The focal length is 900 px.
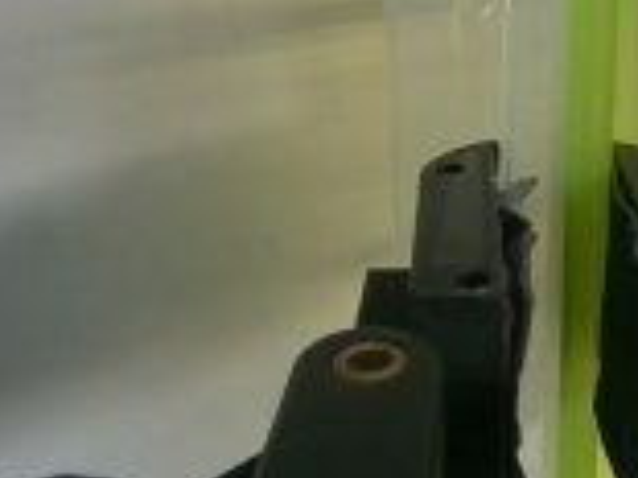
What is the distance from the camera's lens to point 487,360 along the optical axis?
7.8 centimetres

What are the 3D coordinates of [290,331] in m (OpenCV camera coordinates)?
(-0.005, 0.017, 0.173)

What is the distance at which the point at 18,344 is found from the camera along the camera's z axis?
155 mm

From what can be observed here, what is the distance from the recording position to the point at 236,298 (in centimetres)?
17.0

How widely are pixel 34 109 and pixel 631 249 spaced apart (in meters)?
0.116

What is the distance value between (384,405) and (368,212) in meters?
0.119

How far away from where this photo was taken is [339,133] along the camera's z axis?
0.615 feet

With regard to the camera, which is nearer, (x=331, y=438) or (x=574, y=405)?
(x=331, y=438)

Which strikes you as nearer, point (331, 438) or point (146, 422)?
point (331, 438)

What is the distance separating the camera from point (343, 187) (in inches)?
7.28

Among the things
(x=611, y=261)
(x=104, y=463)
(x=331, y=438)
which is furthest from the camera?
(x=104, y=463)

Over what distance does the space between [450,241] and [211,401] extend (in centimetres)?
8.8

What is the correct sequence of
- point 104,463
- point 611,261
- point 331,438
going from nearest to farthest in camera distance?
point 331,438 < point 611,261 < point 104,463

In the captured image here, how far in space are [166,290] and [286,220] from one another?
0.088ft

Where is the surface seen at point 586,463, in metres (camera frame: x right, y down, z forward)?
(0.031, 0.026, 0.100)

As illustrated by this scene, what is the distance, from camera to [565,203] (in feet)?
0.302

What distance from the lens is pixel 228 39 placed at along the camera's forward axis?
7.21 inches

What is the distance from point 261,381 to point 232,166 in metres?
0.041

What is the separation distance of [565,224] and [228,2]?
0.369ft

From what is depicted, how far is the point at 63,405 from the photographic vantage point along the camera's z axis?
15.5 centimetres

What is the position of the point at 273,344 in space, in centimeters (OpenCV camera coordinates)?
(-0.8, 1.9, 17.1)

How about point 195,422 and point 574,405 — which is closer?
point 574,405

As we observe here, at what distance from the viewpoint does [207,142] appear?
0.176m
